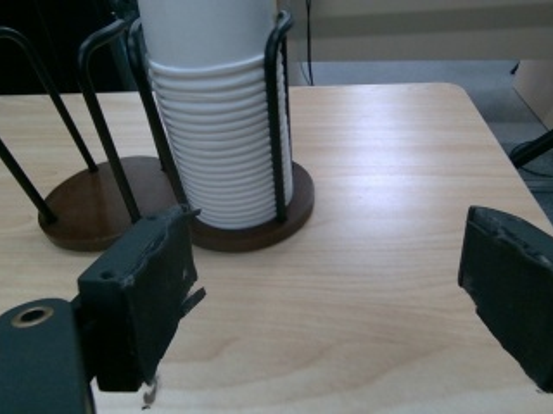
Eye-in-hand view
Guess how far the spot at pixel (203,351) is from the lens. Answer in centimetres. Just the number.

19.7

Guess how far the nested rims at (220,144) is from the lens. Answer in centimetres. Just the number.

21.1

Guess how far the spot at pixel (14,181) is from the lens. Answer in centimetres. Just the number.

34.7

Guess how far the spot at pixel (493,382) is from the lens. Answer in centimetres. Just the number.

16.8

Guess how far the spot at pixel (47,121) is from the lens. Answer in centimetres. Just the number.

44.8

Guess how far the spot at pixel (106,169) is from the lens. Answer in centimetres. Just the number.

32.3

